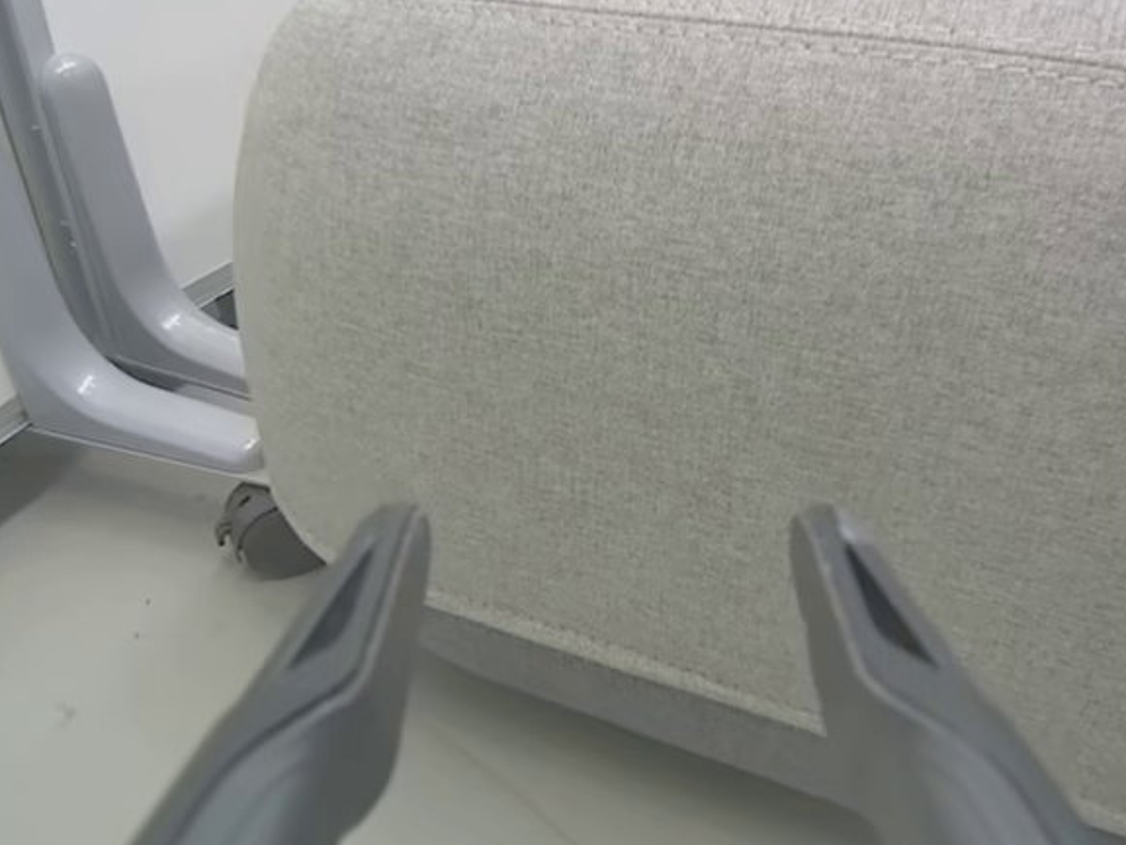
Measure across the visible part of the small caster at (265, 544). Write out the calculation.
Actual size ≈ 5.6 cm
Endpoints: (229, 497), (289, 576)
Size in pixels = sqrt((289 - 229)^2 + (576 - 497)^2) = 99 px
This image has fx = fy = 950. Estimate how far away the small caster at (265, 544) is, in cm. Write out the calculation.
Depth = focal length * actual size / size in pixels = 950 * 5.6 / 99 = 53.7 cm
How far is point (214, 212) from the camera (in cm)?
65.5
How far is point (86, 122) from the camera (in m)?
0.53
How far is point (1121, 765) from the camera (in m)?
0.28
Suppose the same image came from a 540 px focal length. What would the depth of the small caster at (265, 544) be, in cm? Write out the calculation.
Depth = focal length * actual size / size in pixels = 540 * 5.6 / 99 = 30.5 cm
